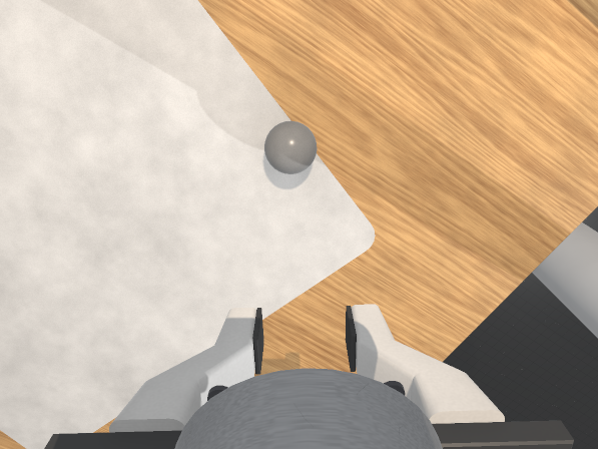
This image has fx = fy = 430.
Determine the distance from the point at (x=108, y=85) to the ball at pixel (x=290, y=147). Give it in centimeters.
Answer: around 15.0cm
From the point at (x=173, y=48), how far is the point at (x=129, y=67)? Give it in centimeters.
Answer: around 3.7cm
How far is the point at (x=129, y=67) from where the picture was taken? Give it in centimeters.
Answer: around 32.5cm
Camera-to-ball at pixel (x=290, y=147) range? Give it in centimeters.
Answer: around 30.9cm
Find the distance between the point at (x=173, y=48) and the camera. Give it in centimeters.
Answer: around 32.0cm
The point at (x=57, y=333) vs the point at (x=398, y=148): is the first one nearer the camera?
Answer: no
